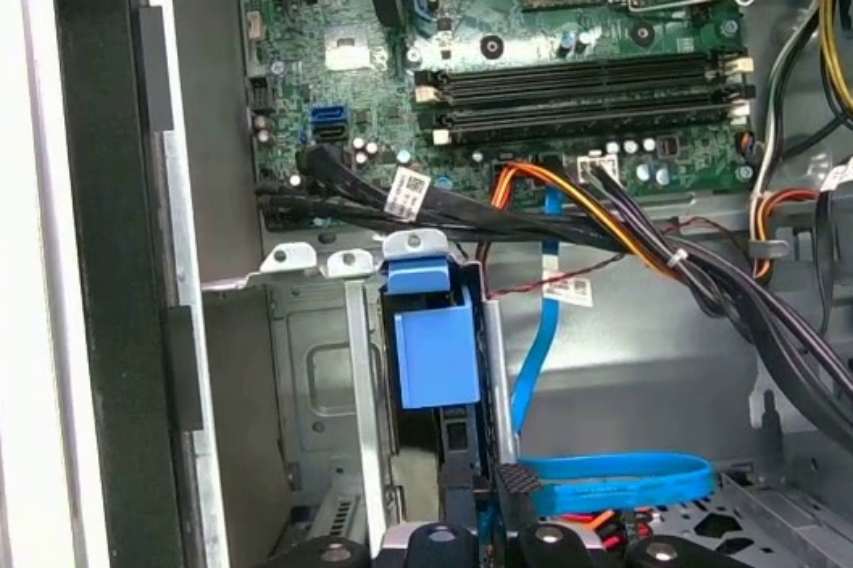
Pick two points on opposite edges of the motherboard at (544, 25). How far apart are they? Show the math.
Physical size ~ 24.5 cm
Edge pixels: (244, 25), (740, 25)
Apparent size = 740 - 244 = 496 px
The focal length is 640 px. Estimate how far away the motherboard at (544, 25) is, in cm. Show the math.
Depth = focal length * physical size / apparent size = 640 * 24.5 / 496 = 31.6 cm
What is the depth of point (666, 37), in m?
0.32
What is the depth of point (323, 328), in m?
0.33
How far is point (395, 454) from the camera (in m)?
0.18
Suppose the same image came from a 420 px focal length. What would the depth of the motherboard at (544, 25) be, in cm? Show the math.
Depth = focal length * physical size / apparent size = 420 * 24.5 / 496 = 20.7 cm
